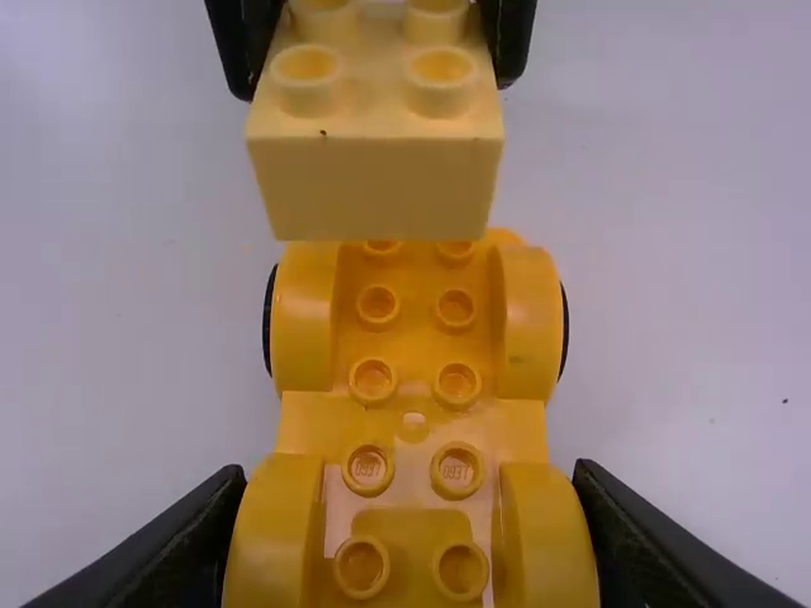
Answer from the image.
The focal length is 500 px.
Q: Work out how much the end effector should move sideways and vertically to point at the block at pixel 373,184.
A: 0.5 centimeters to the left / 5.9 centimeters up.
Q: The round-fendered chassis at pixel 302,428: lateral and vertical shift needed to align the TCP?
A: 2.0 centimeters to the left / 1.3 centimeters up.
